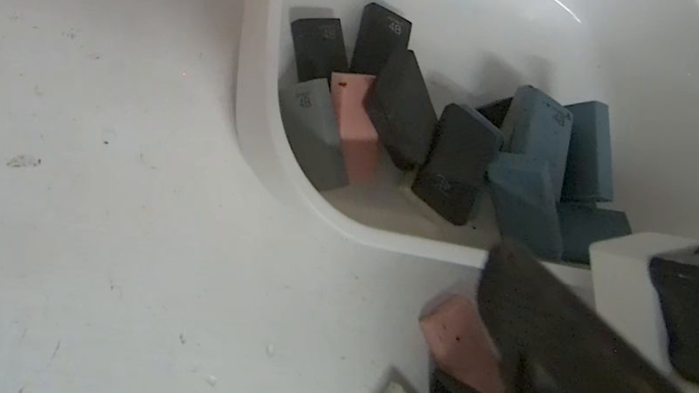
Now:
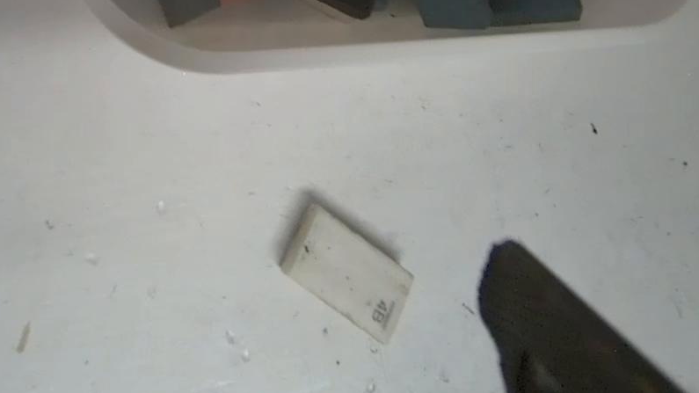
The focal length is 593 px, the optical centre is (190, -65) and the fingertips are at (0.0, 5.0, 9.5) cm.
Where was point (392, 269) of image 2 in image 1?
out of view
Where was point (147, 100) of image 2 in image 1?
[271, 250]
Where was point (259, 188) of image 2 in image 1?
[350, 355]
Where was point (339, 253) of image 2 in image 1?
out of view
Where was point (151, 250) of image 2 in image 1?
[258, 386]
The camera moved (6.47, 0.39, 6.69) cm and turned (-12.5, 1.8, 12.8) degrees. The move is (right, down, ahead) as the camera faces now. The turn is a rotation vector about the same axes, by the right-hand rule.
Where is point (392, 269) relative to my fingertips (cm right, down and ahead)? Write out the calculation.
Match in image 1: out of view, so can't triangulate
Depth ≈ 21.7 cm
Right of the camera ≈ 7.4 cm
Down from the camera ≈ 11.5 cm
Offset = (right, down, depth) − fingertips = (7.4, 11.5, 21.7) − (0.0, 5.0, 9.5) = (7.4, 6.5, 12.2) cm
Would closing now pinch that exact spot? no
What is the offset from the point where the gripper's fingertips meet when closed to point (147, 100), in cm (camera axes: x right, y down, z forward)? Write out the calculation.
Match in image 1: (271, 250)
Lens distortion: small
With the camera's turn undone = (271, 250) rotated by (12.5, -1.8, -12.8) degrees = (295, 78)
Disparity in x = 295 − 147 = 148 px
Pixels from centre = 295 − 190 = 105 px
Depth = (focal length × move right − pixels from centre × move ahead) ÷ disparity = (593 × 6.47 − 105 × 6.69) ÷ 148 = (3836.71 − 702.45) ÷ 148 = 3134.26 ÷ 148 = 21.2 cm
Right of the camera ≈ -1.5 cm
Down from the camera ≈ 5.5 cm
Offset = (right, down, depth) − fingertips = (-1.5, 5.5, 21.2) − (0.0, 5.0, 9.5) = (-1.5, 0.5, 11.7) cm
Would closing now pinch that exact spot? no
